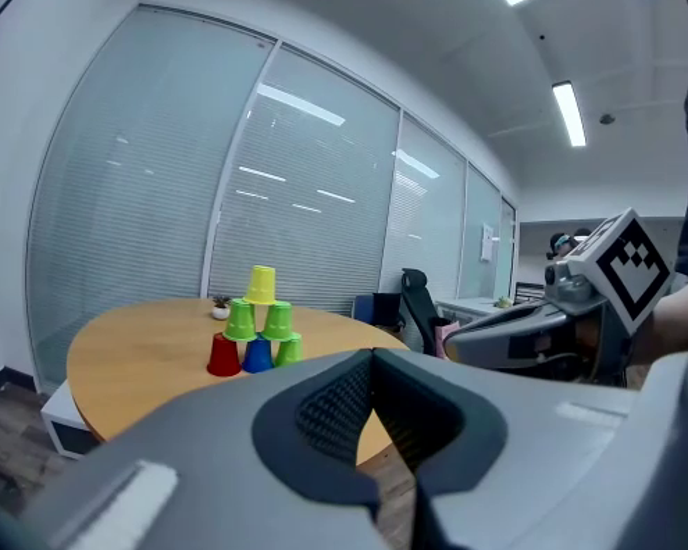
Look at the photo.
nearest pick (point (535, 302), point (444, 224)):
Point (535, 302)
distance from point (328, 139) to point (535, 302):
1.4 m
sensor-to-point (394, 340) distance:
0.8 m
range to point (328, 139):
1.2 m
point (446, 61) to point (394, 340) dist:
3.2 m
